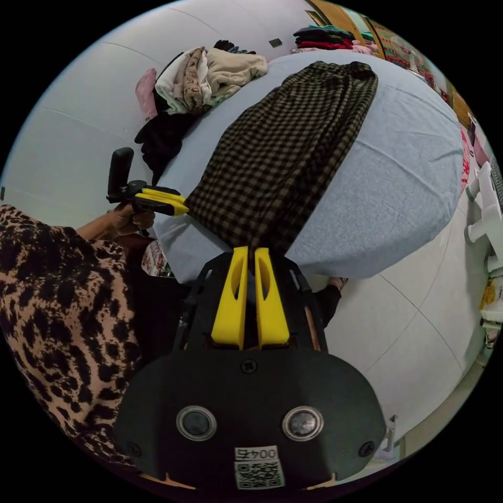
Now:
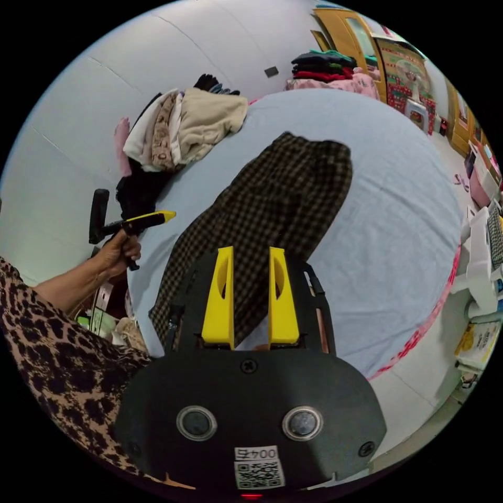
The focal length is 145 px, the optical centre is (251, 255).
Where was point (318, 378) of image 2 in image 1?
on the gripper
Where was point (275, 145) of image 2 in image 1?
[312, 65]
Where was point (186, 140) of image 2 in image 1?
[217, 79]
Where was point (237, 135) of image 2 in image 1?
[264, 77]
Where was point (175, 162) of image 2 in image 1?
[205, 99]
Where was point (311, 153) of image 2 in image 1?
[342, 68]
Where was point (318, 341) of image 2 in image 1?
on the gripper
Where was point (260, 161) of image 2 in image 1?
[303, 73]
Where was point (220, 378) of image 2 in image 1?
on the gripper
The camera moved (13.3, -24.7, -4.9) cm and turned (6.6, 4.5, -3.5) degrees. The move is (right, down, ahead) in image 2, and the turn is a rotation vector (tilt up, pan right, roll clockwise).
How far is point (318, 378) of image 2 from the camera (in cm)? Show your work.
Same point in image 1: it moves with the camera, so can't triangulate
Depth by eye: about 3.9 cm
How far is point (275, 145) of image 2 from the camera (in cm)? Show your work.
Same point in image 1: (312, 65)
Lens distortion: too large to triangulate
Depth by eye: about 27.9 cm
